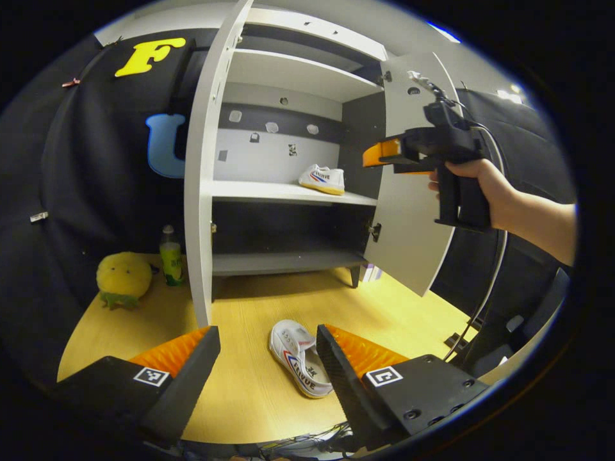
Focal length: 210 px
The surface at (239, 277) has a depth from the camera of 23 in.
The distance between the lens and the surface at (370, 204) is 22 in.
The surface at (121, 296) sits 12 in from the camera.
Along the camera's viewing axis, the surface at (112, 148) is 17 in out.
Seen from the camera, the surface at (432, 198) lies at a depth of 16 in.
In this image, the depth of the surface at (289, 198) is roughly 18 in.
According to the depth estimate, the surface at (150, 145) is 20 in from the camera.
